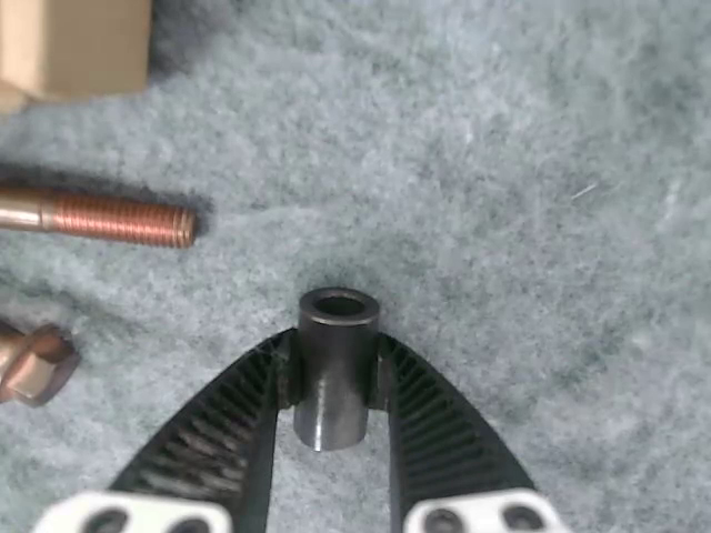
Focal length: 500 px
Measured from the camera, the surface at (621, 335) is 12.6 centimetres away.
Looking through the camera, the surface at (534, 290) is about 12.2 centimetres away.
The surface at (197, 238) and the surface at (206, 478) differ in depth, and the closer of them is the surface at (206, 478).
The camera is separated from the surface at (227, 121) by 11.0 centimetres.
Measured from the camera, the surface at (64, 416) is 13.0 centimetres away.
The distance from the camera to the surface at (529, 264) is 12.0 centimetres.
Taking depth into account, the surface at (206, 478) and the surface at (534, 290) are 8.4 centimetres apart.
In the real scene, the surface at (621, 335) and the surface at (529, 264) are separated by 3.1 centimetres, point to point.
